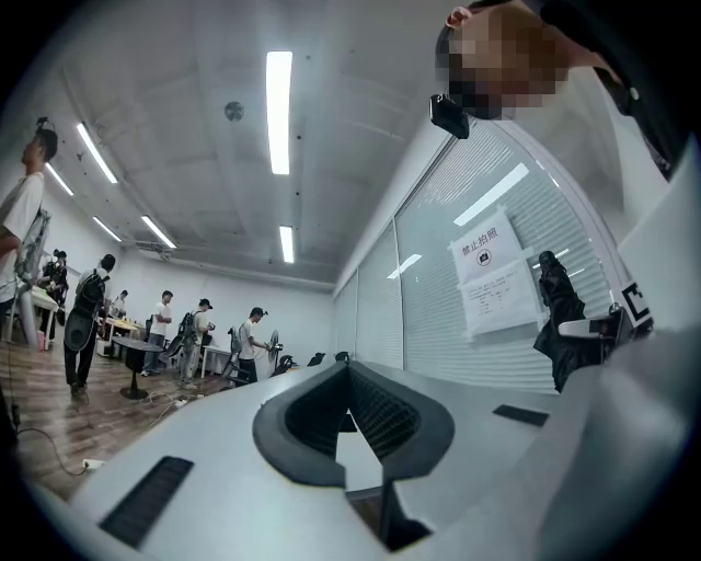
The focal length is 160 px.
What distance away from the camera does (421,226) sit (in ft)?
3.455

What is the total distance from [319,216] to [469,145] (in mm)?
2843

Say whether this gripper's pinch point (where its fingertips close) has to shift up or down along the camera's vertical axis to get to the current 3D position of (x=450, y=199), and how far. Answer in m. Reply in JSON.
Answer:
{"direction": "up", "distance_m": 0.498}

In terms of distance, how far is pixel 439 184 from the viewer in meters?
0.890

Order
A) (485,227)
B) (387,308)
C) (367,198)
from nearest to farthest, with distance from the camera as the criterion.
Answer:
(485,227) → (387,308) → (367,198)

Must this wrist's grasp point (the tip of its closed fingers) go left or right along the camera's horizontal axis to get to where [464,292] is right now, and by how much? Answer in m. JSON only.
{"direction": "right", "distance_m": 0.507}

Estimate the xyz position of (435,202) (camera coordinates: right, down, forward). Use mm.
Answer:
(547, -489, 926)

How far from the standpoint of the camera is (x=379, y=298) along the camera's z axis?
157.0cm

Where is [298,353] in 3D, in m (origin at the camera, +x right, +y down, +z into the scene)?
(-1.293, 1.899, 3.900)

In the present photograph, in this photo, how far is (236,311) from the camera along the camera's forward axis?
3.775 m

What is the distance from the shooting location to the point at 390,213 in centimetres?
155.7

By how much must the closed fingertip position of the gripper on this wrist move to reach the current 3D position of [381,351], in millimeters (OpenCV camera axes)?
(273, 573, 1237)

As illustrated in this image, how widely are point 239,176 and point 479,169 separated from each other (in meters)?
3.283

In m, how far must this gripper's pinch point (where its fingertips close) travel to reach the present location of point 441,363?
0.843

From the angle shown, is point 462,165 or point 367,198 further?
point 367,198

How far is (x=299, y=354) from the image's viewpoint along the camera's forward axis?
3.895 metres

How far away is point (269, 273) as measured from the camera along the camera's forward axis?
4.011 meters

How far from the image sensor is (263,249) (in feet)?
13.582

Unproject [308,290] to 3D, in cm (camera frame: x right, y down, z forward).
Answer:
(-114.5, 33.5, 453.0)

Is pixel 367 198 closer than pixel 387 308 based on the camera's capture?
No

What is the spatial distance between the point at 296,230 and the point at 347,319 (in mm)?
2343

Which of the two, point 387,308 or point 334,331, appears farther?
point 334,331

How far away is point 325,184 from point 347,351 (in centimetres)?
267.4

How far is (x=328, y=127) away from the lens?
163.1 cm

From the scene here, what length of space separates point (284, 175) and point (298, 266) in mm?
2450

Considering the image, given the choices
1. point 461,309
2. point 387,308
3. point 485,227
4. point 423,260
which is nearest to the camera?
point 485,227

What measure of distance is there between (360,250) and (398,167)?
4.113 ft
